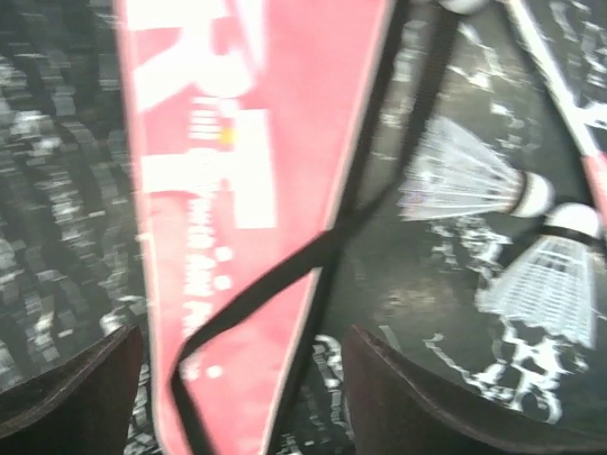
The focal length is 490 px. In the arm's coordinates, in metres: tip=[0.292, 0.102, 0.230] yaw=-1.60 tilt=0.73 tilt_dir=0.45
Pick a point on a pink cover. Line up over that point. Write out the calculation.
Pink cover: pixel (246, 70)
Spot straight below the gripper: (361, 239)
Offset right in the image ≈ -0.078 m
Offset up in the image ≈ 0.114 m
Image right, in the arm's axes = (cos(yaw), sin(yaw)) = (cos(-1.60), sin(-1.60)) = (-0.029, -1.000)
Image up, in the arm's axes = (-sin(yaw), cos(yaw)) = (1.000, -0.029)
Move = offset right · image right + offset up · image up = -0.078 · (-0.029, -1.000) + 0.114 · (1.000, -0.029) = (0.116, 0.075) m
Target = tip + move = (0.292, 0.102) + (0.116, 0.075) = (0.408, 0.177) m
Distance to move = √(0.116² + 0.075²) = 0.138 m
Lined up before moving (within 0.02 m)? 0.138 ≥ 0.02, so no
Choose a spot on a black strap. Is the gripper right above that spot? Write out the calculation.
Black strap: pixel (319, 252)
Spot straight below the gripper: (361, 239)
Offset right in the image ≈ -0.026 m
Offset up in the image ≈ -0.009 m
Image right, in the arm's axes = (cos(yaw), sin(yaw)) = (cos(-1.60), sin(-1.60)) = (-0.029, -1.000)
Image up, in the arm's axes = (-sin(yaw), cos(yaw)) = (1.000, -0.029)
Move = offset right · image right + offset up · image up = -0.026 · (-0.029, -1.000) + (-0.009) · (1.000, -0.029) = (-0.008, 0.026) m
Target = tip + move = (0.292, 0.102) + (-0.008, 0.026) = (0.284, 0.128) m
Distance to move = √((-0.008)² + 0.026²) = 0.027 m
Lined up (within 0.02 m)? 0.027 ≥ 0.02, so no
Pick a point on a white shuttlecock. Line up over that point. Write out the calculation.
White shuttlecock: pixel (541, 294)
Spot straight below the gripper: (361, 239)
Offset right in the image ≈ 0.113 m
Offset up in the image ≈ -0.026 m
Image right, in the arm's axes = (cos(yaw), sin(yaw)) = (cos(-1.60), sin(-1.60)) = (-0.029, -1.000)
Image up, in the arm's axes = (-sin(yaw), cos(yaw)) = (1.000, -0.029)
Move = offset right · image right + offset up · image up = 0.113 · (-0.029, -1.000) + (-0.026) · (1.000, -0.029) = (-0.029, -0.112) m
Target = tip + move = (0.292, 0.102) + (-0.029, -0.112) = (0.263, -0.010) m
Distance to move = √((-0.029)² + (-0.112)²) = 0.116 m
Lined up before moving (within 0.02 m)? 0.116 ≥ 0.02, so no
